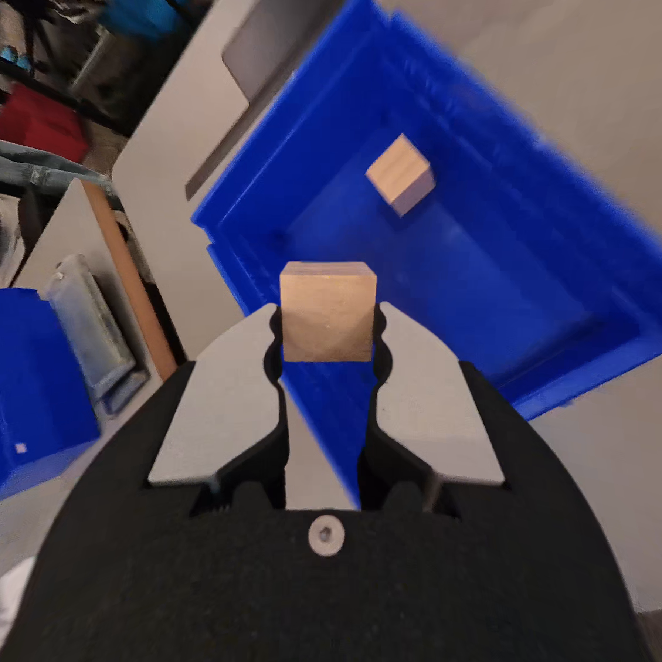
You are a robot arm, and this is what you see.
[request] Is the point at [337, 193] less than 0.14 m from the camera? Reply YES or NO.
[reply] NO
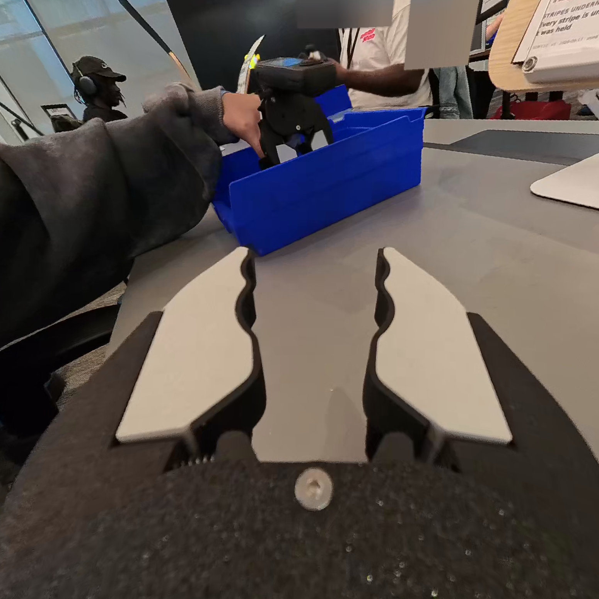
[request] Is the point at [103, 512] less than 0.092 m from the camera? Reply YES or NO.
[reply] YES
